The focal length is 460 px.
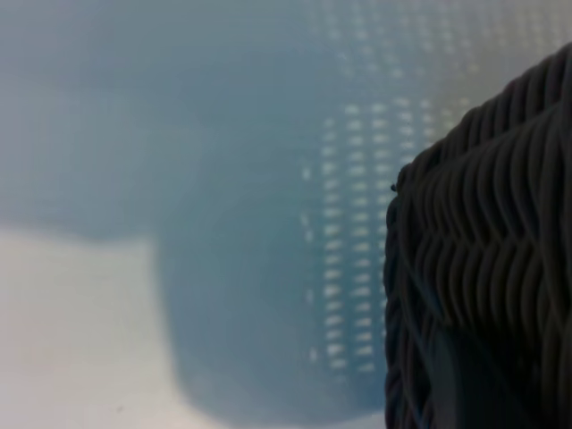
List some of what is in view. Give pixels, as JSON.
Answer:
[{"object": "basket", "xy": [483, 268]}]

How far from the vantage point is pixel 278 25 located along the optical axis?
0.156 m
